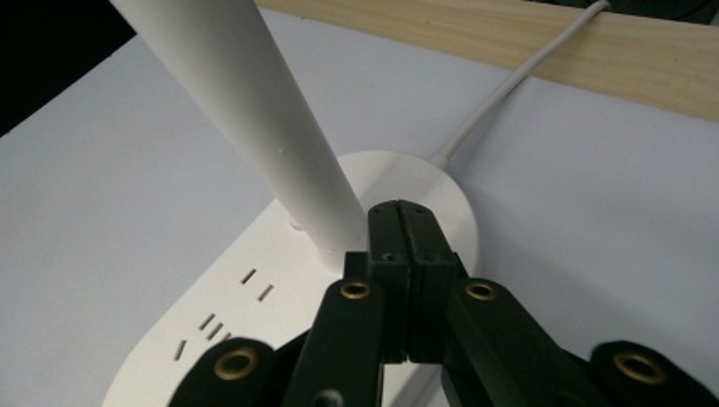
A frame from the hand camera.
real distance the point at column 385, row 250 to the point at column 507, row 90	0.160 m.
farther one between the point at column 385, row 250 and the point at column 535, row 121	The point at column 535, row 121.
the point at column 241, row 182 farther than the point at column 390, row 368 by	0.117 m.
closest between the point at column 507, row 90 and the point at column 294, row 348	The point at column 294, row 348.
